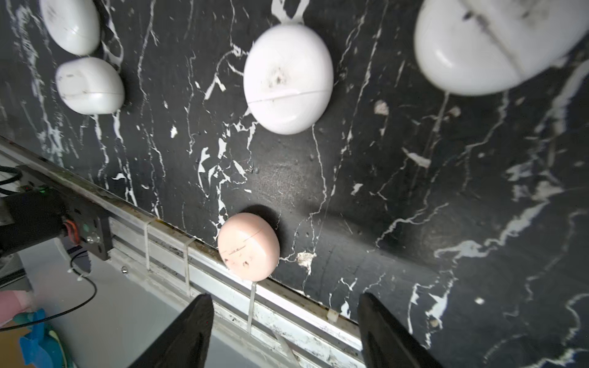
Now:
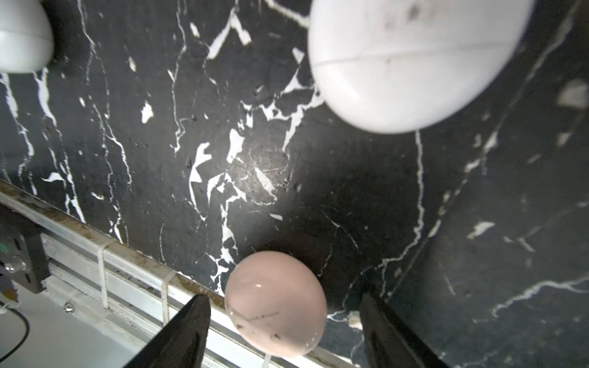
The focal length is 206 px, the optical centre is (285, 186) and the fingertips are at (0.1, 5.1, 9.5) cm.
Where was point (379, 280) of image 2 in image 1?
[310, 228]
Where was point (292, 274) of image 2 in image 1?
[254, 222]
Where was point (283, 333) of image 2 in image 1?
[250, 261]
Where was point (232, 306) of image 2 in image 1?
[221, 247]
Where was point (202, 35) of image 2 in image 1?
[201, 87]
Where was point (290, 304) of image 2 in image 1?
[252, 240]
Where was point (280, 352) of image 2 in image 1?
[250, 275]
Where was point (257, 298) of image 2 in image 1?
[233, 238]
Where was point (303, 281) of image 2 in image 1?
[260, 226]
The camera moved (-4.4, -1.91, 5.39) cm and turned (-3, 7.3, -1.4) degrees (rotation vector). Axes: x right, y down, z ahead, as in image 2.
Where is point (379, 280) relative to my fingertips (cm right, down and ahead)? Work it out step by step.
In image 1: (310, 228)
Lens distortion: small
Corrected for the turn = (310, 228) rotated by (3, -7.3, 1.4) degrees = (283, 217)
Shift in x = 283 - 379 = -96 px
Pixels from centre = 283 - 285 = -2 px
Depth = (focal length * move right - pixels from centre * move ahead) / shift = (206 * (-4.4) - (-2) * 5.39) / (-96) = (-906.4 - (-10.78)) / (-96) = -895.62 / (-96) = 9.3 cm
Right of the camera ≈ 4.3 cm
Down from the camera ≈ 4.0 cm
Offset = (right, down, depth) - fingertips = (4.3, 4.0, 9.3) - (0.1, 5.1, 9.5) = (4.2, -1.1, -0.2) cm
Would closing now pinch that exact spot? maybe
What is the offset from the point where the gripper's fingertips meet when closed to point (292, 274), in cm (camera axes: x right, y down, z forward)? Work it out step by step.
In image 1: (254, 222)
Lens distortion: small
Corrected for the turn = (254, 222) rotated by (3, -7.3, 1.4) degrees = (226, 211)
Shift in x = 226 - 292 = -66 px
Pixels from centre = 226 - 285 = -59 px
Depth = (focal length * move right - pixels from centre * move ahead) / shift = (206 * (-4.4) - (-59) * 5.39) / (-66) = (-906.4 - (-318.01)) / (-66) = -588.39 / (-66) = 8.9 cm
Right of the camera ≈ 0.3 cm
Down from the camera ≈ 3.5 cm
Offset = (right, down, depth) - fingertips = (0.3, 3.5, 8.9) - (0.1, 5.1, 9.5) = (0.2, -1.6, -0.6) cm
Would closing now pinch that exact spot? maybe
